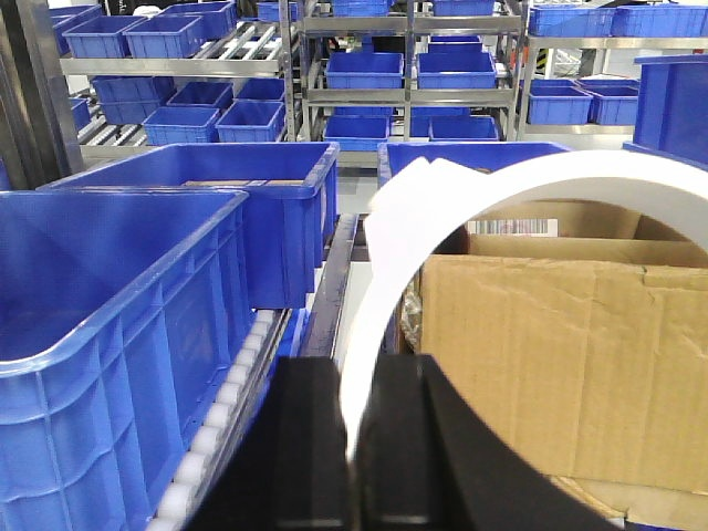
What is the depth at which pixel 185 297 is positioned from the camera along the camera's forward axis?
1.482ft

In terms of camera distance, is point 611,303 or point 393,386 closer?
point 393,386

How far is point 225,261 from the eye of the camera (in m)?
0.561

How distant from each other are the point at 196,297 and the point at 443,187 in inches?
15.40

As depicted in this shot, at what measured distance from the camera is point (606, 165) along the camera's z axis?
0.106 metres

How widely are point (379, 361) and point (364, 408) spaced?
0.048 ft

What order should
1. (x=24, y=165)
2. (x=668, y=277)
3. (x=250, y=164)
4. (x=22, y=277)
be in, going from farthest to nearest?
(x=250, y=164) > (x=24, y=165) > (x=22, y=277) > (x=668, y=277)

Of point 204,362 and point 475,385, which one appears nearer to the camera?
point 475,385

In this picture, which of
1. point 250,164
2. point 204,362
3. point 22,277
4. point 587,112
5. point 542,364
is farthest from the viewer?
point 587,112

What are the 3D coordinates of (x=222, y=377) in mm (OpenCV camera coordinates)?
(-131, 129, 545)

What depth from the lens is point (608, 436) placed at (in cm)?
36.5

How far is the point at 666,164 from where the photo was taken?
0.353 ft

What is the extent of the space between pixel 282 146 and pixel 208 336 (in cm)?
61.1

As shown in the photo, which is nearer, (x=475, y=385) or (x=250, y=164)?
(x=475, y=385)

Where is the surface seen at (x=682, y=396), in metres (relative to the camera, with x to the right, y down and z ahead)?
(0.203, 0.093, 0.348)

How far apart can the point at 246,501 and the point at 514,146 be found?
102.4 centimetres

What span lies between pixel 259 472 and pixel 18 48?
0.968 metres

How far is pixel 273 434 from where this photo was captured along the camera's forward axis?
0.088 metres

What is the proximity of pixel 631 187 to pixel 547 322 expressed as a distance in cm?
25.8

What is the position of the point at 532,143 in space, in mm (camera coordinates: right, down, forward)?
(325, -192, 1021)

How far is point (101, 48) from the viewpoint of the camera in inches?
105.11

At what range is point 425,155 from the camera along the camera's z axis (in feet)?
3.337

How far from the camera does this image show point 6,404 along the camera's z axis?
0.268m
